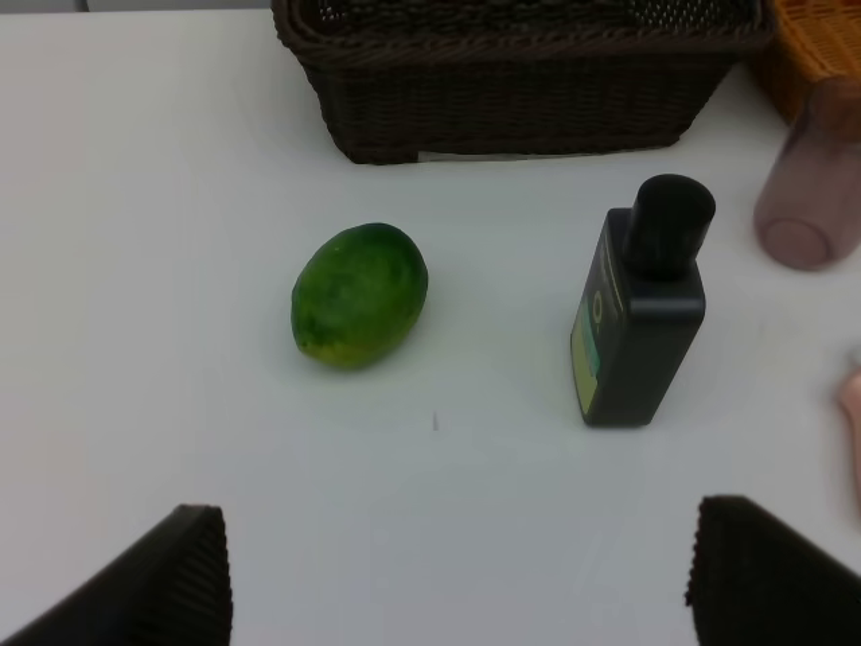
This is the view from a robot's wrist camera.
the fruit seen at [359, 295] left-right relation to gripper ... left
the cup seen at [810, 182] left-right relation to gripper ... right
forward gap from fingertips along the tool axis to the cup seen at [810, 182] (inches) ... 13.6
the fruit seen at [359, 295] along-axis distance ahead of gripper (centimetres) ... 26.5
